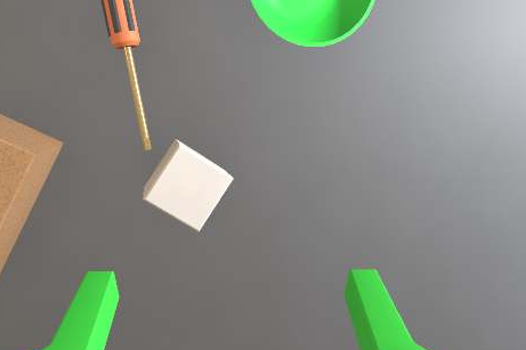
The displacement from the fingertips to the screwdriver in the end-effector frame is 79 mm to the left, 13 mm up and 227 mm forward.
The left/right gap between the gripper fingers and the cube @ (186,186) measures 33 mm to the left.
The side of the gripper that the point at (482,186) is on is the right.
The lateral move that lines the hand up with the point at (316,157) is 78 mm to the right.
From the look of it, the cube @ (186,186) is 307 mm from the camera.
